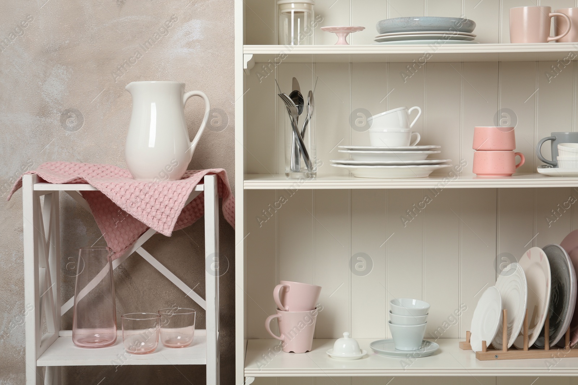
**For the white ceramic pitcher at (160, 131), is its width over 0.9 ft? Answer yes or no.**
No.

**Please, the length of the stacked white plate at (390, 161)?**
0.9 ft.

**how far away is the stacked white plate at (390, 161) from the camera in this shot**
5.2 ft.

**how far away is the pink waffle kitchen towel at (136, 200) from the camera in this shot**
5.0 ft.

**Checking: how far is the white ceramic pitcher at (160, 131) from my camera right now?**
5.2 ft.

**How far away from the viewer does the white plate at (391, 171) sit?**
5.2 ft.

